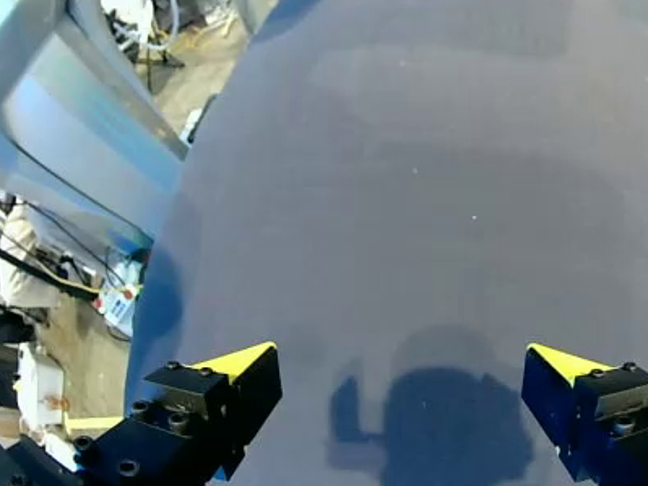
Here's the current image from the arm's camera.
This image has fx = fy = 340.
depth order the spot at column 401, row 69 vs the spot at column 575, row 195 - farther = the spot at column 401, row 69
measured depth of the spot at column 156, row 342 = 293 mm
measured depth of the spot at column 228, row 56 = 1766 mm
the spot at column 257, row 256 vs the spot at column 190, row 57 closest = the spot at column 257, row 256
